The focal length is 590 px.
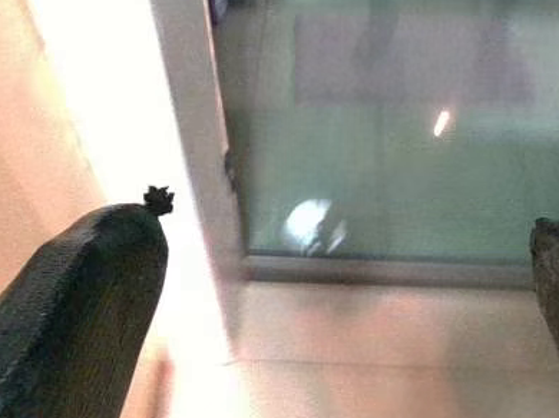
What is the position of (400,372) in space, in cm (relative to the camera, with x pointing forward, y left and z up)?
(83.6, -17.2, -23.2)

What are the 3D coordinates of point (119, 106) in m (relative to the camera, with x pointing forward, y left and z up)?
(0.430, 0.117, 0.076)

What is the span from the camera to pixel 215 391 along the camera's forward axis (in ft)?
2.72

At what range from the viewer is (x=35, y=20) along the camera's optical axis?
1.216ft

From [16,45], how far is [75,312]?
1.191 feet

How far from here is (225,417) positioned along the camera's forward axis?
0.81 m

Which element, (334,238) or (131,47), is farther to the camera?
(334,238)

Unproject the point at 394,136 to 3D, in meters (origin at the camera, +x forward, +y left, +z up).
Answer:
(0.826, -0.164, 0.104)

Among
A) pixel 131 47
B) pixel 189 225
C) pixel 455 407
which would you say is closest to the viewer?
pixel 131 47

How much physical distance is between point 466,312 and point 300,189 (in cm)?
30.8

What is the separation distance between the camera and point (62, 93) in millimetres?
422

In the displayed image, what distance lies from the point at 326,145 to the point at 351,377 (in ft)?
1.08

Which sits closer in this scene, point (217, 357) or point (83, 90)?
point (83, 90)

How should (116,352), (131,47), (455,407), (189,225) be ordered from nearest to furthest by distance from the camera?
(116,352)
(131,47)
(189,225)
(455,407)

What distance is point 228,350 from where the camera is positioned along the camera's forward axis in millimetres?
835

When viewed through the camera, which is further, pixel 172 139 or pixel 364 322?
pixel 364 322

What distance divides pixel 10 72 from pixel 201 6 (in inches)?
5.70

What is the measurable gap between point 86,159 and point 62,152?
36 millimetres

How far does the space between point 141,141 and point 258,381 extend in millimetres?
484

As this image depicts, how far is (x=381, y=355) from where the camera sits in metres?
0.85

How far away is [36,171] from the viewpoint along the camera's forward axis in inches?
16.37

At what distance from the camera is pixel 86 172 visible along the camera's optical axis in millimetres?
488

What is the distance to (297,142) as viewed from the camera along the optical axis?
32.90 inches
